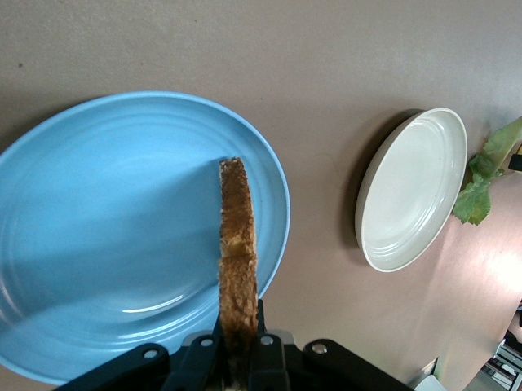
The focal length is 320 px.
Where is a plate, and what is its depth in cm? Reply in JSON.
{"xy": [413, 175], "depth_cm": 38.4}
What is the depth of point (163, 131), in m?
0.196
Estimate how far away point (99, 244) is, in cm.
19.5
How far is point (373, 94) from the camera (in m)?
0.304
